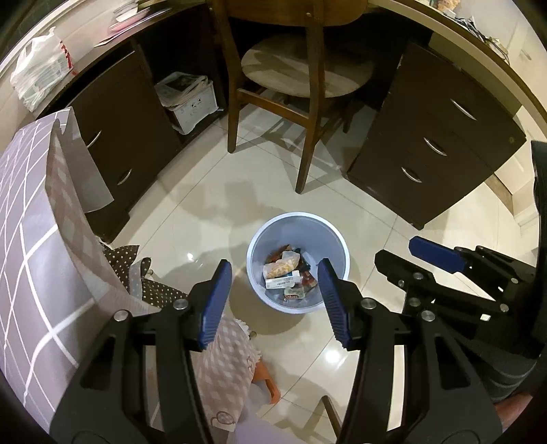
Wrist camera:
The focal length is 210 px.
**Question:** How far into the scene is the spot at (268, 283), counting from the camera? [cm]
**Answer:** 63.1 cm

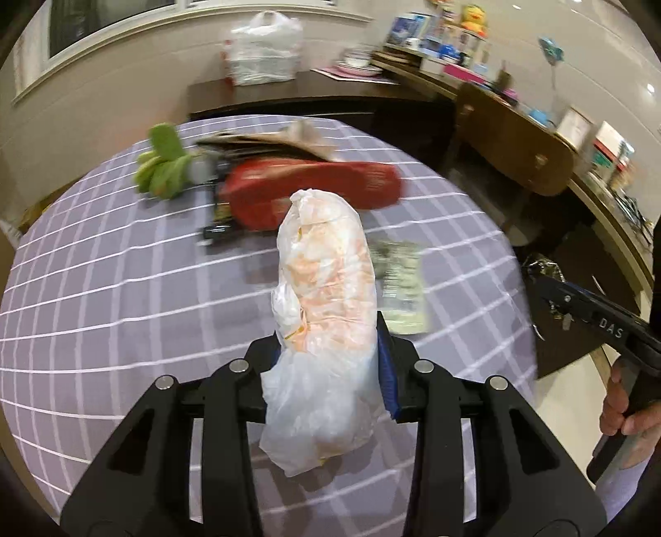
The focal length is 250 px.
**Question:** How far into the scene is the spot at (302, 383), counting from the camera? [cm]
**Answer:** 7.8 cm

